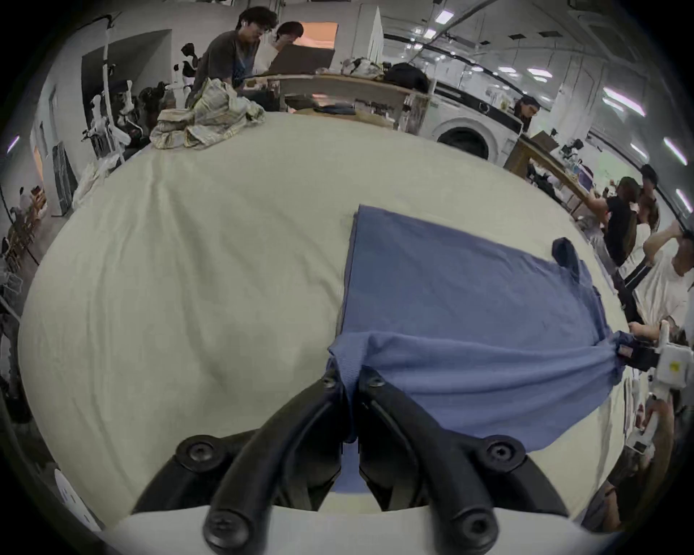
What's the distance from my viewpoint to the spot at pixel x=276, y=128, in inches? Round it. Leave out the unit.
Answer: 18
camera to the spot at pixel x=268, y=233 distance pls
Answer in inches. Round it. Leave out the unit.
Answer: 8
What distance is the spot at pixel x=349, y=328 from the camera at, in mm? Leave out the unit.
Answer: 160
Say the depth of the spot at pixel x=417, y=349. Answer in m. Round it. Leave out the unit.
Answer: 0.15
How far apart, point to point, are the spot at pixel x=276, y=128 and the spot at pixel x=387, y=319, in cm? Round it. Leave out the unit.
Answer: 58
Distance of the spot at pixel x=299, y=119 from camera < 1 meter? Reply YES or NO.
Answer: YES
